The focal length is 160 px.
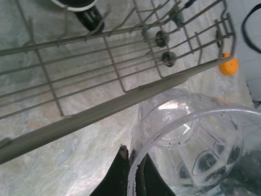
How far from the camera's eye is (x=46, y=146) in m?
0.25

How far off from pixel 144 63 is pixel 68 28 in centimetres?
16.3

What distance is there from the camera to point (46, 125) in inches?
9.97

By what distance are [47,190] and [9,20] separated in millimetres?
269

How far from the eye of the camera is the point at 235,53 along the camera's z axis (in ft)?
1.82

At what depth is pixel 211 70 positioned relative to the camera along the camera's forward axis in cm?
44.5

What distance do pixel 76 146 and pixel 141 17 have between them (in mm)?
297

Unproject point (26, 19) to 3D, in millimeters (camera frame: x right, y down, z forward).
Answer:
(-168, -129, 258)

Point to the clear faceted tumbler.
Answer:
(191, 135)

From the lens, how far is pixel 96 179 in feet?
0.91

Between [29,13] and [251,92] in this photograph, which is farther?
[251,92]

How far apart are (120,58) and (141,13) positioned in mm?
126

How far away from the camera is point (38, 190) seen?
23.9cm

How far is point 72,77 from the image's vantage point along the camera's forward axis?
0.915 ft

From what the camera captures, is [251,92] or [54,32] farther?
[251,92]

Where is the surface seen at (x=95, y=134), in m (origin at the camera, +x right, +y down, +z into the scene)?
(-0.062, 0.063, 0.285)

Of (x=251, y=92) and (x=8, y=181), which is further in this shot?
(x=251, y=92)

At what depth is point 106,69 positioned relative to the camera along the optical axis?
0.31m

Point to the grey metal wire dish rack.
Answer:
(101, 111)
